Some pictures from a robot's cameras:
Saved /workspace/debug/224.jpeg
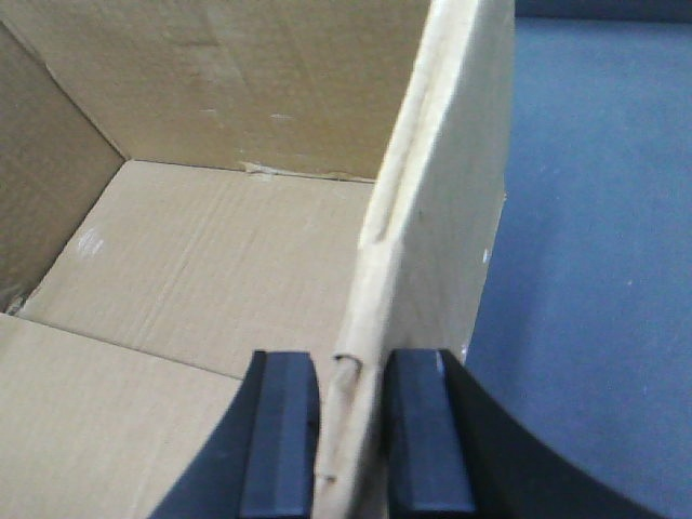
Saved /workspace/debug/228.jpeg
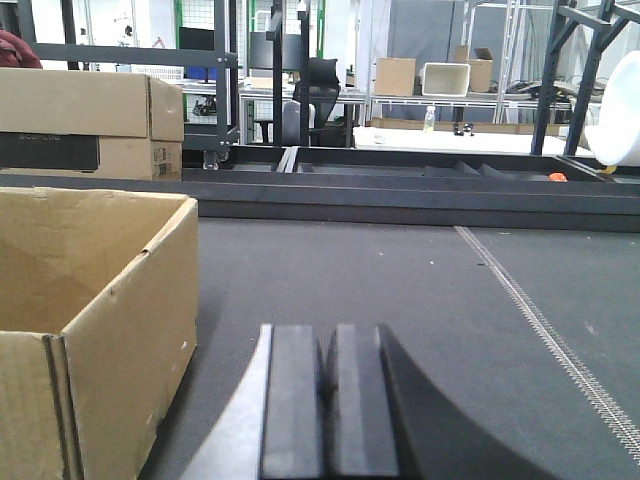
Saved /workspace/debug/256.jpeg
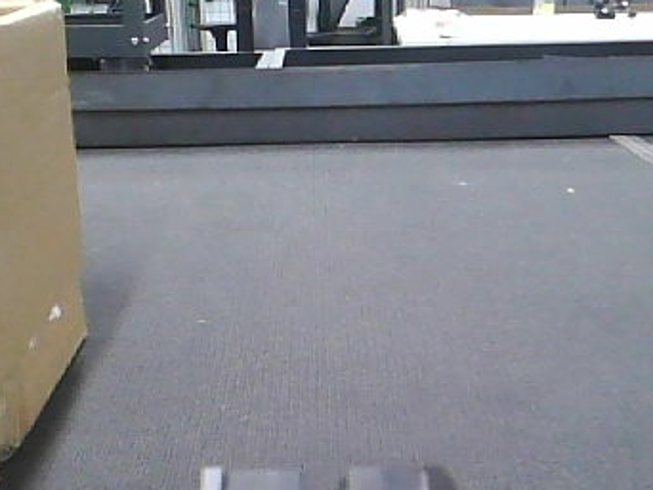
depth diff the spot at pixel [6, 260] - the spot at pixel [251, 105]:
-57.8 cm.
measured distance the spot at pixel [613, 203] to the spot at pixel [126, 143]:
50.3 cm.
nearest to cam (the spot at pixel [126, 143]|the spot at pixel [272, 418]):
The spot at pixel [272, 418].
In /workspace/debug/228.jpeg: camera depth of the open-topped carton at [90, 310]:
30.1 cm.
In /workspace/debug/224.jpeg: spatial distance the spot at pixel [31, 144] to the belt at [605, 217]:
51.1 cm.
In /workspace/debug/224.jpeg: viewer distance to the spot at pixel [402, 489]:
7.5 cm.
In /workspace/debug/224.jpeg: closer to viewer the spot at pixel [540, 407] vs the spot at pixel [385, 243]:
The spot at pixel [385, 243].
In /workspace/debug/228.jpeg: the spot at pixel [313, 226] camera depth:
102.6 cm.
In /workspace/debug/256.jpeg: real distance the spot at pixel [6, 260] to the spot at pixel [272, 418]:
14.1 cm.
